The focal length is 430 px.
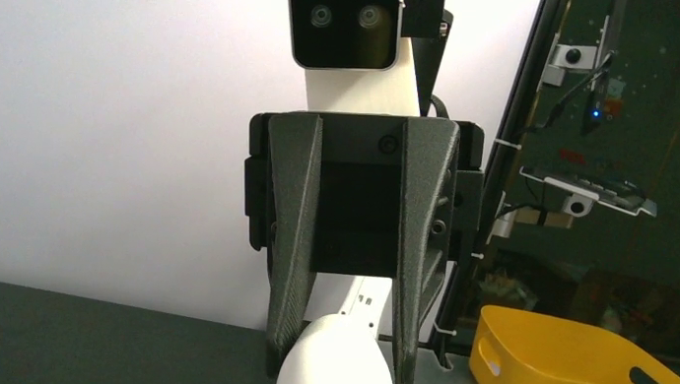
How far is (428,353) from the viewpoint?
0.819 meters

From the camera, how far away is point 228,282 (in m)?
0.785

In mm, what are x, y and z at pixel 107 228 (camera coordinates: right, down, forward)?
(-408, 65, 740)

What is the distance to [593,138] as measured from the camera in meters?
2.666

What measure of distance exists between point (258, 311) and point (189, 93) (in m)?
0.414

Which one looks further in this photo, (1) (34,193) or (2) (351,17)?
(1) (34,193)

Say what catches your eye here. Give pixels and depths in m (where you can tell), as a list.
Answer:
- yellow bin [579,367]: 0.830 m
- case [334,377]

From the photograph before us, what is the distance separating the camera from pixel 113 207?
732mm

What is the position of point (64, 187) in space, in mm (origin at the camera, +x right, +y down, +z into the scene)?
(-471, -8, 717)

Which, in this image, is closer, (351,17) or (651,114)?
(351,17)

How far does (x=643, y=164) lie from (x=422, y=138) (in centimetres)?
319.5

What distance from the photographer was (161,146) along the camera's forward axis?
2.348 feet

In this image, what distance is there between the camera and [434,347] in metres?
0.835

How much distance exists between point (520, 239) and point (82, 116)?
2.761 metres

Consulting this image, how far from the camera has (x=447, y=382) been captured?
74.5 centimetres

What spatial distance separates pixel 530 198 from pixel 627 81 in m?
2.335

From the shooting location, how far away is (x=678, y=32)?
2.515m

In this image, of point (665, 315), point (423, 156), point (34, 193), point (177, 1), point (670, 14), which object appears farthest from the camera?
point (665, 315)
